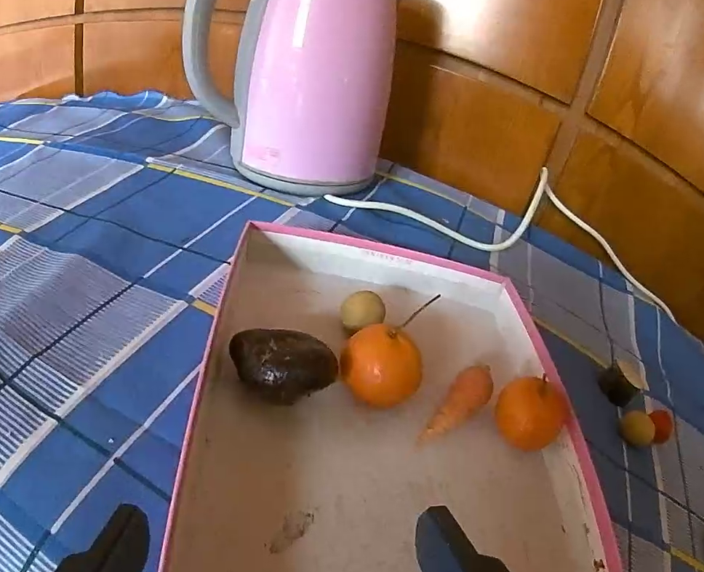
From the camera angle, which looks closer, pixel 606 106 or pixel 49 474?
pixel 49 474

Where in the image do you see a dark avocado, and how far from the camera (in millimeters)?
[283,365], 191 millimeters

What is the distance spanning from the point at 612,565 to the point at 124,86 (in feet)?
2.81

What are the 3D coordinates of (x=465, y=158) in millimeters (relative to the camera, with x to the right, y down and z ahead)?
(146, -166, 544)

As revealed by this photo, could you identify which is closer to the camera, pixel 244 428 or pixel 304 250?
pixel 244 428

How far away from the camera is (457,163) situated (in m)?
0.55

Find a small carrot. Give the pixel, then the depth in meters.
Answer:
(460,402), 0.222 meters

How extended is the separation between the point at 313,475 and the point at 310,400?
1.66 inches

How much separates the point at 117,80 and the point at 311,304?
0.65 metres

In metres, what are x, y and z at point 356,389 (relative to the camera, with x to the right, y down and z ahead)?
(0.003, 0.050, 0.211)

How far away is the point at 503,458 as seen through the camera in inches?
8.47

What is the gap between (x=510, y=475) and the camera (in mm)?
208

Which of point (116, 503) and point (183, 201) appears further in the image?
point (183, 201)

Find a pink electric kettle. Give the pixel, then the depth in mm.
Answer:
(307, 59), 348 mm

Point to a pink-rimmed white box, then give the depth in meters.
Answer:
[205,386], 0.178 meters

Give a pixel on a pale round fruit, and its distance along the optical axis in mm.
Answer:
[363,311], 252 mm

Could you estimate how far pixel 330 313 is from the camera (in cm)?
27.3

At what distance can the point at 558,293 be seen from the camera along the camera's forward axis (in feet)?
1.34

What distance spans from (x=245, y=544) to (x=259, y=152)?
34.0cm

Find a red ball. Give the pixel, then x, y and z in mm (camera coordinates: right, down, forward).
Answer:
(661, 424), at (246, 87, 275)

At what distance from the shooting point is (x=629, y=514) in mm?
217

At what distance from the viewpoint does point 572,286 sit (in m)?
0.43

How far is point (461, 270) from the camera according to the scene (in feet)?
1.03
